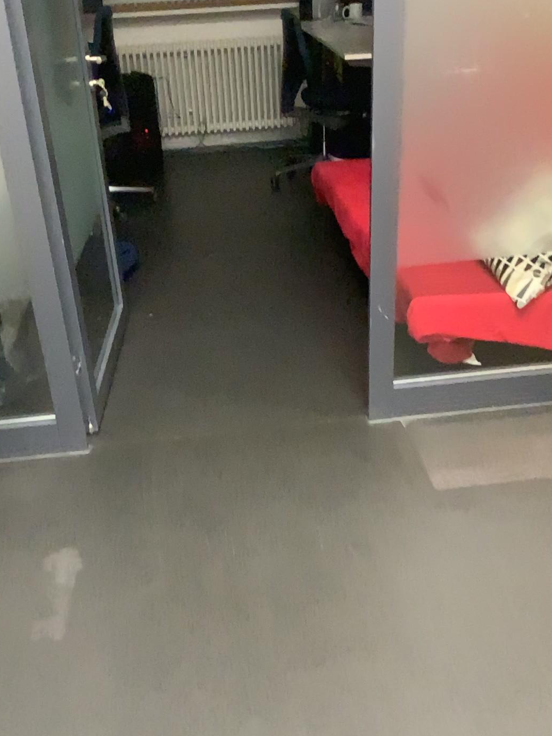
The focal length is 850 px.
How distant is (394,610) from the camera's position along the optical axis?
6.44ft

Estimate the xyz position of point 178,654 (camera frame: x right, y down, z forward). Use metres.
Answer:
(-0.22, 0.64, 1.88)

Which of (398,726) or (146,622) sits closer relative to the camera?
(398,726)

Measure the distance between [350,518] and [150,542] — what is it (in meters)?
0.54

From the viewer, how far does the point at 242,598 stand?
6.68 ft

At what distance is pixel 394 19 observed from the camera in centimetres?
221

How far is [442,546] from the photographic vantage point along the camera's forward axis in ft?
7.11

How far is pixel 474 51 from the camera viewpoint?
2249 millimetres

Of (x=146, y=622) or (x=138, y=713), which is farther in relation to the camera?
(x=146, y=622)

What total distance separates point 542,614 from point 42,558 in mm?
1248

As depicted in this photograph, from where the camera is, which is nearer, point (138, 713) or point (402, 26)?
point (138, 713)

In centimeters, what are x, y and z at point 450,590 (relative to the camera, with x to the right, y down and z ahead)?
(42, 53, 201)

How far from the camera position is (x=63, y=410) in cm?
254

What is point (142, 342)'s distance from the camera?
333 cm

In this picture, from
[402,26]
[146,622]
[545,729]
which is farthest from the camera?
[402,26]

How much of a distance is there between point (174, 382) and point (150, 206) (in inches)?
85.3

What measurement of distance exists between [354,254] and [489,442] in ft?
3.94

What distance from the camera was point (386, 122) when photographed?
2344 mm

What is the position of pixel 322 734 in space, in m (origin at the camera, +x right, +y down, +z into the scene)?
(0.09, 0.73, 1.67)

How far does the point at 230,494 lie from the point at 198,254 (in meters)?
2.05

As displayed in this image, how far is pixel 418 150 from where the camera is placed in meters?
2.36

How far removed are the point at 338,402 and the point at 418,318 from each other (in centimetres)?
39

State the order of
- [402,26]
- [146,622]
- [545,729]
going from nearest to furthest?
[545,729] < [146,622] < [402,26]
